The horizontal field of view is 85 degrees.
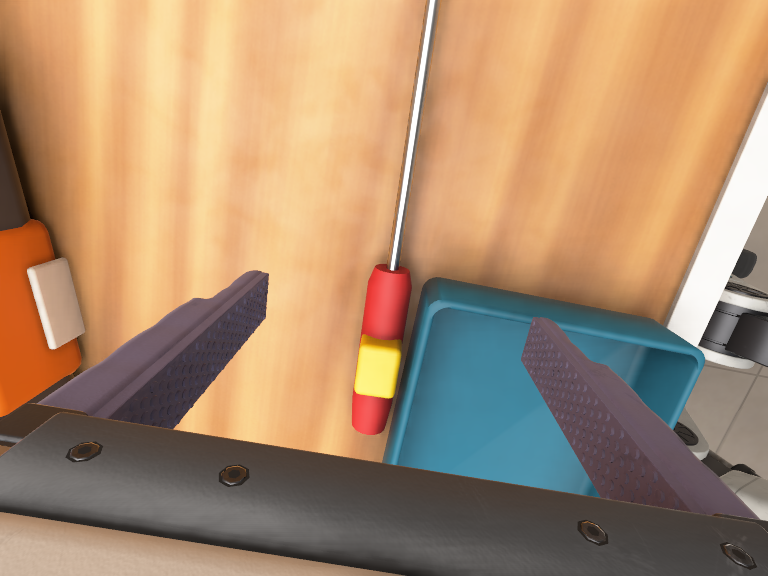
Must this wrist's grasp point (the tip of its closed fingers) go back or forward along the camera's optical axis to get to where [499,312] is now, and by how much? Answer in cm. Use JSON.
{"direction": "forward", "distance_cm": 2.3}

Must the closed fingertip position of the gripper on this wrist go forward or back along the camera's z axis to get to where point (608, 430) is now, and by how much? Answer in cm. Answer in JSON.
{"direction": "back", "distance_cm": 8.1}

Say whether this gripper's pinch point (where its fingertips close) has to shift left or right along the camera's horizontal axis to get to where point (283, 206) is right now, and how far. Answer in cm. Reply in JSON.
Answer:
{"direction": "left", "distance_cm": 7.0}

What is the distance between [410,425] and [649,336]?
16.4 centimetres

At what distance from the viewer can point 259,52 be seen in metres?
0.241

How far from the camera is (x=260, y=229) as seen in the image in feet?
0.893

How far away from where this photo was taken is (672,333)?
0.252 meters

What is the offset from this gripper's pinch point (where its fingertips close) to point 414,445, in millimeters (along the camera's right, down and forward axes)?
(16, 102, 104)

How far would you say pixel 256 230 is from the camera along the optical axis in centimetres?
27.2

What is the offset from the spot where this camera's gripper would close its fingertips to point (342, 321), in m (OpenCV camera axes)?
(-0.035, 0.009, 0.082)

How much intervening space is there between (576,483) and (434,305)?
199mm

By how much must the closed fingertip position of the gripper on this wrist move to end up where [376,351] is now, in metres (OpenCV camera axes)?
(-0.011, 0.024, 0.044)

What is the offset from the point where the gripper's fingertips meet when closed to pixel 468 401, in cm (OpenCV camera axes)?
(5.3, 6.6, 9.1)

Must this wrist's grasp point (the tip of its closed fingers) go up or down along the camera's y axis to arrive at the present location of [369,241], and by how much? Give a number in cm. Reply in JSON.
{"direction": "up", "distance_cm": 4.4}

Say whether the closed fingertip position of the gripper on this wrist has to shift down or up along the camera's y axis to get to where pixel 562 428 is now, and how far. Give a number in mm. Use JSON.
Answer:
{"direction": "down", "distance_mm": 38}

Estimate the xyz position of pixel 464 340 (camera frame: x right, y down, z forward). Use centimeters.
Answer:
(5.4, 3.5, 28.4)

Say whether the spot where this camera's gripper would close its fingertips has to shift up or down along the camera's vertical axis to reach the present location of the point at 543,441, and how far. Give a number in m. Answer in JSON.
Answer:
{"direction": "down", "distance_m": 0.097}

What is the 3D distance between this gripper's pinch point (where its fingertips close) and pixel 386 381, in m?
0.066

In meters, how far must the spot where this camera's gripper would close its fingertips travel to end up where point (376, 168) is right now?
0.102

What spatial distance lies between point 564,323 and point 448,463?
0.487ft
